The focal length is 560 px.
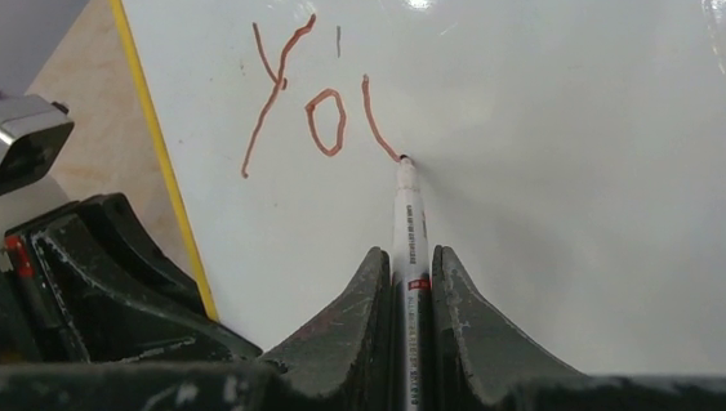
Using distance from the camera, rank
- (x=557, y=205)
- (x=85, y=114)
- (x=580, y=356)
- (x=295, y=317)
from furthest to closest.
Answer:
(x=85, y=114) → (x=295, y=317) → (x=580, y=356) → (x=557, y=205)

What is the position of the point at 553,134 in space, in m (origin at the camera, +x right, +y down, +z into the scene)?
(0.067, -0.025, 0.188)

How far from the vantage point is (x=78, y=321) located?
0.29 m

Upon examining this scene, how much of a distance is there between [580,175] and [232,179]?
149 millimetres

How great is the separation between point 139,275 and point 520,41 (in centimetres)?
23.6

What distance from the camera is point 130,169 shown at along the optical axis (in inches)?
20.94

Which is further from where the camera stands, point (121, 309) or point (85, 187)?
point (85, 187)

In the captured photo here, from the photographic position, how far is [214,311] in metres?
0.30

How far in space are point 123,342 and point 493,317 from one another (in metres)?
0.26

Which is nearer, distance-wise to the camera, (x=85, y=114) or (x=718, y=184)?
(x=718, y=184)

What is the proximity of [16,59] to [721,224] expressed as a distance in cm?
76.6

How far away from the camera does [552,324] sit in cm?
22.5

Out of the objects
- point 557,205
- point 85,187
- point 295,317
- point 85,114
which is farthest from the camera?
point 85,114

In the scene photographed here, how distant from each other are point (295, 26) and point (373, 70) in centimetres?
3.3

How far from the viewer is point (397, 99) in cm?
20.6

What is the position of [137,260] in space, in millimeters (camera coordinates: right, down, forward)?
(-119, 29, 314)

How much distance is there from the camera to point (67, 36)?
67.8cm

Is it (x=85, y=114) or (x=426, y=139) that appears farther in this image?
(x=85, y=114)

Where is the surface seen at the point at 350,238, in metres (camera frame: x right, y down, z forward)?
(-0.005, 0.014, 0.245)

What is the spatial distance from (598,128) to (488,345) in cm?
12.4

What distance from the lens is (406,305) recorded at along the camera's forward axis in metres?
0.12

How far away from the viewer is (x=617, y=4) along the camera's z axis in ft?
0.53

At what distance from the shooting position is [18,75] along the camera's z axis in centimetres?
70.7
